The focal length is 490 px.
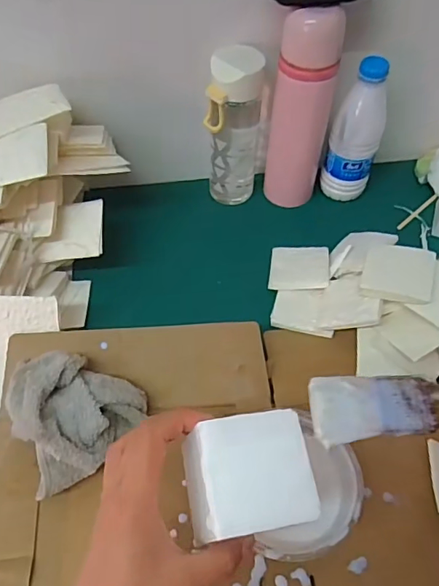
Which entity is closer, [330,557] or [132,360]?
[330,557]

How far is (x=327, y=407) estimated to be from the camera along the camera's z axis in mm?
305

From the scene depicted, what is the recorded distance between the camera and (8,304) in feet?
1.593

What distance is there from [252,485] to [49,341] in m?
0.285

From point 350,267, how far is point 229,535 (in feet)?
1.178

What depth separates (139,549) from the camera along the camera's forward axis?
10.37 inches

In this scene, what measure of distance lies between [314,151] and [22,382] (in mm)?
423

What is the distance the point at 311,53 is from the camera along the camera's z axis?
0.502 meters

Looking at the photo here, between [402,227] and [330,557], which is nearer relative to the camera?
[330,557]

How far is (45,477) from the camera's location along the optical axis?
1.327 ft

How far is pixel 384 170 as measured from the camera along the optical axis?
2.242 feet

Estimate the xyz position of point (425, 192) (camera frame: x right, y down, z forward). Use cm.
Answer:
(27.6, -13.5, 65.9)

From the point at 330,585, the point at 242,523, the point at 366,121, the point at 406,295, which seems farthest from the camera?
the point at 366,121

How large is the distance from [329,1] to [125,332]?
383 mm

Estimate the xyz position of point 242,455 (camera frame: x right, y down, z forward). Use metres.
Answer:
(0.014, 0.097, 0.290)

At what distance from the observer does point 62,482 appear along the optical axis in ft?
1.358

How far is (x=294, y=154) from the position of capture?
60.5 cm

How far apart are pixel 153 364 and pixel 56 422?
4.53 inches

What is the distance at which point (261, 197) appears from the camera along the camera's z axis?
2.212ft

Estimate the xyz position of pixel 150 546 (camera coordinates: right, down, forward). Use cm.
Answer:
(-3.8, 13.9, 26.7)

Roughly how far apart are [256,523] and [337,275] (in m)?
0.342

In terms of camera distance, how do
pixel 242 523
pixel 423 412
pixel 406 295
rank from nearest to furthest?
1. pixel 242 523
2. pixel 423 412
3. pixel 406 295

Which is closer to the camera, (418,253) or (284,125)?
(418,253)
